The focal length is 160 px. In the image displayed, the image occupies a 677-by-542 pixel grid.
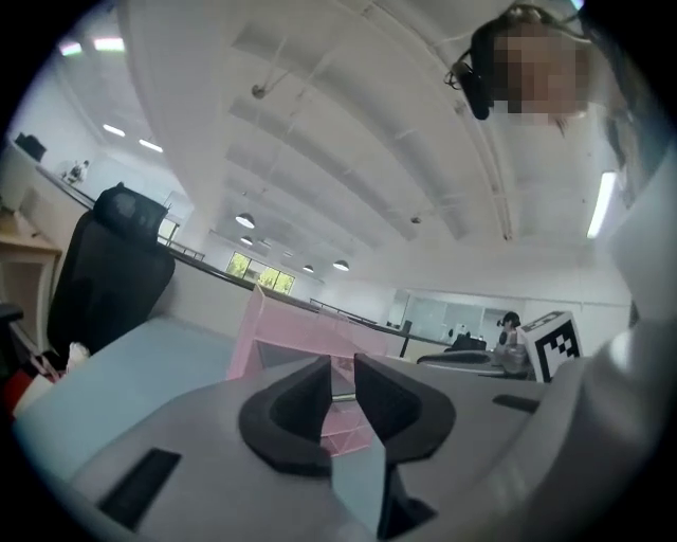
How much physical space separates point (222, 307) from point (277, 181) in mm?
3962

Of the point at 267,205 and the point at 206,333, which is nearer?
the point at 206,333

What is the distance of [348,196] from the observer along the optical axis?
354.3 cm

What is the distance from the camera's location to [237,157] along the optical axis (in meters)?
2.858

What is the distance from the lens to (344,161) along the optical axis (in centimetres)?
276.2

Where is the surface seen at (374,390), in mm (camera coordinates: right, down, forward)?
(20, 69, 83)

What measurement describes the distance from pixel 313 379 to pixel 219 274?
715mm

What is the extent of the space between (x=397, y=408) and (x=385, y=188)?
11.917 ft

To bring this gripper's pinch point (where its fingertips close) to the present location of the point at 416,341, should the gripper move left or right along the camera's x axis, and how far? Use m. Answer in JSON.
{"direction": "right", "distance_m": 0.730}

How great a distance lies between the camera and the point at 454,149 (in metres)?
1.730

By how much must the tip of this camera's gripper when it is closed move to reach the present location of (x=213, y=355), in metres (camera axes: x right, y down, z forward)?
(-0.431, 0.214, 0.306)

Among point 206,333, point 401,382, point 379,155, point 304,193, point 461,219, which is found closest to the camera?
point 401,382

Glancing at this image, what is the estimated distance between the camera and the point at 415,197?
9.647 feet

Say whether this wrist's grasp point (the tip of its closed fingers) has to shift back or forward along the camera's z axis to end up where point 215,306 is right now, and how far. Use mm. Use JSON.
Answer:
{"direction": "forward", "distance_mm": 461}

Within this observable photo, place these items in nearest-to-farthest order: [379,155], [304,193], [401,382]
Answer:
[401,382], [379,155], [304,193]

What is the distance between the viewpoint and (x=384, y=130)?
190.2cm

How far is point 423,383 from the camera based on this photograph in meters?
0.062

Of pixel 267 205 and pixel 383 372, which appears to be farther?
pixel 267 205

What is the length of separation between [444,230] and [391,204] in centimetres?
143.1

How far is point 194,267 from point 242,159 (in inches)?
155.46

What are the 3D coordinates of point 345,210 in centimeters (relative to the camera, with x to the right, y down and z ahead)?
(11.9, -168.5, 401.6)

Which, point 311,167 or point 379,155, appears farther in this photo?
point 311,167

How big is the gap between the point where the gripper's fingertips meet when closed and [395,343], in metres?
1.368

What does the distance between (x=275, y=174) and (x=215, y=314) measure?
12.824 ft

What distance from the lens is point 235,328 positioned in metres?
0.612

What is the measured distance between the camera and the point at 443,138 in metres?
1.650

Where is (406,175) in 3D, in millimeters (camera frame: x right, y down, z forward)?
(1203, -1819, 2540)
